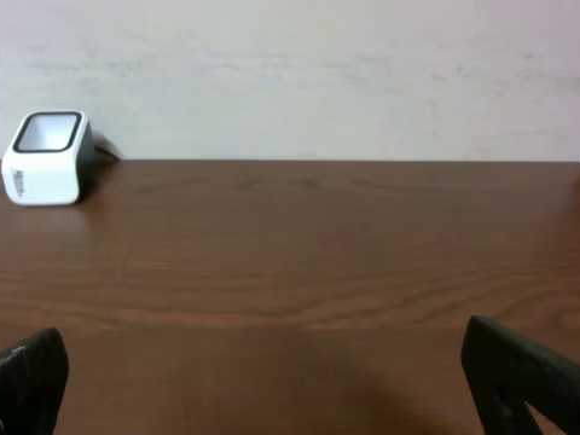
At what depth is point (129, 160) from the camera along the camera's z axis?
0.592 metres

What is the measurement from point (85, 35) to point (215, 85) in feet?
0.596

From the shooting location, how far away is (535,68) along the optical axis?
575 mm

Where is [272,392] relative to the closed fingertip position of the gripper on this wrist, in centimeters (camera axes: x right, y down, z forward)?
(-0.4, 8.7, 17.8)

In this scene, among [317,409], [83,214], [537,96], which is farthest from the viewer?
[537,96]

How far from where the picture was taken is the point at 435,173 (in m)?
0.604

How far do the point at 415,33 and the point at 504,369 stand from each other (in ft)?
1.774

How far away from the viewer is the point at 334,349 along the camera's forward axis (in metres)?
0.309

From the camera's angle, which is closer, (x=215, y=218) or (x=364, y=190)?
(x=215, y=218)

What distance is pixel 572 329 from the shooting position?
1.136ft

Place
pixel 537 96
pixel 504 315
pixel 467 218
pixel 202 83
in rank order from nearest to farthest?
pixel 504 315, pixel 467 218, pixel 202 83, pixel 537 96

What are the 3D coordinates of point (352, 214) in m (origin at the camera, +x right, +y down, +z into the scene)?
(0.075, -0.004, 0.489)

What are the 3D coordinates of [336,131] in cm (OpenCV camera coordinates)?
(6.8, -12.9, 59.6)

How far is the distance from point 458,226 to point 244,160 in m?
0.315

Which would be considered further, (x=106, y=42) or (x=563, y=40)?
(x=563, y=40)

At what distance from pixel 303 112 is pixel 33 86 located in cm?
38.6

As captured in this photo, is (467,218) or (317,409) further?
(467,218)

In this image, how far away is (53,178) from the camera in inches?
17.61

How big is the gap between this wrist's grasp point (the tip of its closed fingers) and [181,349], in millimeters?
227

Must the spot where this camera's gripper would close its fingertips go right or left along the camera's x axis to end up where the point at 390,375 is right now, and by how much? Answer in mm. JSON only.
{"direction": "right", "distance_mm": 81}

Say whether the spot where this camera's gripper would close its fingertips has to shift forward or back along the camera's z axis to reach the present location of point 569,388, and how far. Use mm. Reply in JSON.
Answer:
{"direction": "back", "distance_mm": 26}

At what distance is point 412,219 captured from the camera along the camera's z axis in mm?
486

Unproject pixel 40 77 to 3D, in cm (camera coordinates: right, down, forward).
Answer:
(-34.8, -19.5, 51.3)

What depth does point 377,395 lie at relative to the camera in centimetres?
27.8

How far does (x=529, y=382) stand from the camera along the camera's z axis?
7.7 cm

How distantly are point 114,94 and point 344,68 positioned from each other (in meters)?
0.327

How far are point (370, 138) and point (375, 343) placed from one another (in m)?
0.368
